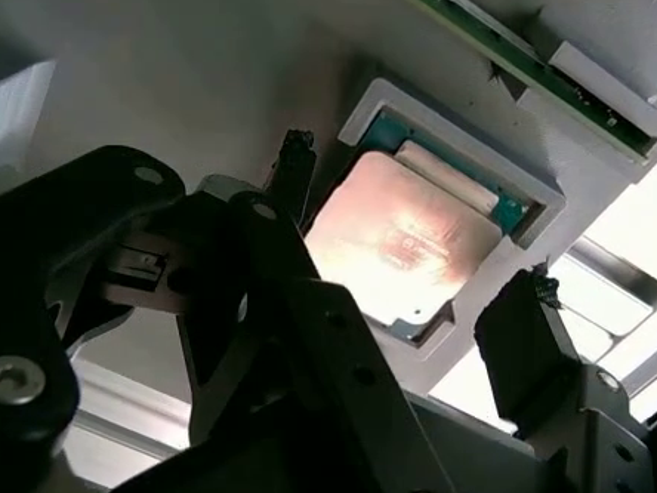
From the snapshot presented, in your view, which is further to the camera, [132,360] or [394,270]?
[132,360]

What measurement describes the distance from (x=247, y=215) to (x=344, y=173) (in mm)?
41

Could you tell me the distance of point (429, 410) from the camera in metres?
0.09

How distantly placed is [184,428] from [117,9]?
15.2 cm

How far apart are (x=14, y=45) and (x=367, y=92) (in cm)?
8.7

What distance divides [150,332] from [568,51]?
147mm

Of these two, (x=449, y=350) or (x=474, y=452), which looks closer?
(x=474, y=452)

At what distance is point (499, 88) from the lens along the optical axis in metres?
0.14

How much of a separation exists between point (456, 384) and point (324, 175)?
0.09 metres

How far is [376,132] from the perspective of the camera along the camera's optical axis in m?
0.14

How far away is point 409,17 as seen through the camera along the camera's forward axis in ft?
0.45

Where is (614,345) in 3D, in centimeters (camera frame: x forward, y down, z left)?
(19.1, 3.3, -9.7)

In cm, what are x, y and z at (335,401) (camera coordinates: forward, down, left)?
(7.3, 1.9, -0.1)

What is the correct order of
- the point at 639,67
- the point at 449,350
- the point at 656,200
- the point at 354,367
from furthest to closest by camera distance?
the point at 449,350 → the point at 656,200 → the point at 639,67 → the point at 354,367

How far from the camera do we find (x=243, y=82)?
0.483ft

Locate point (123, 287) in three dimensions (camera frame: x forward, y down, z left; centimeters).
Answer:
(9.9, 0.7, 3.4)

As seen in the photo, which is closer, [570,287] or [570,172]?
[570,172]

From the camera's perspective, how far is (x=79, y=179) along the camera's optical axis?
0.10 m

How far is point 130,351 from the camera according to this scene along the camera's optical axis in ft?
0.65

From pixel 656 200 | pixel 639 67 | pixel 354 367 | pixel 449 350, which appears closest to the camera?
pixel 354 367

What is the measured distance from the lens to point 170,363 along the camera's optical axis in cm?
19.9

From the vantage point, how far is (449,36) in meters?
0.14

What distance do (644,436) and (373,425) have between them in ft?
0.20
